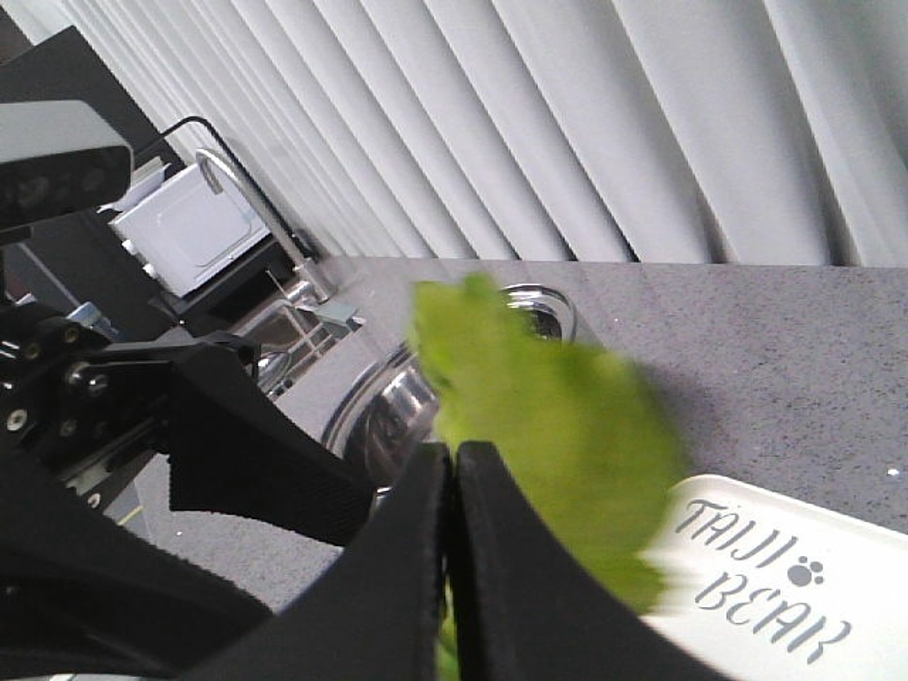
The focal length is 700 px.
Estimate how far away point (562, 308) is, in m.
0.548
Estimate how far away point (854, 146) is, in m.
0.530
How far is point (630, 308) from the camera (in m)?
0.766
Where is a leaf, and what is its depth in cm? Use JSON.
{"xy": [575, 422], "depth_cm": 15.7}
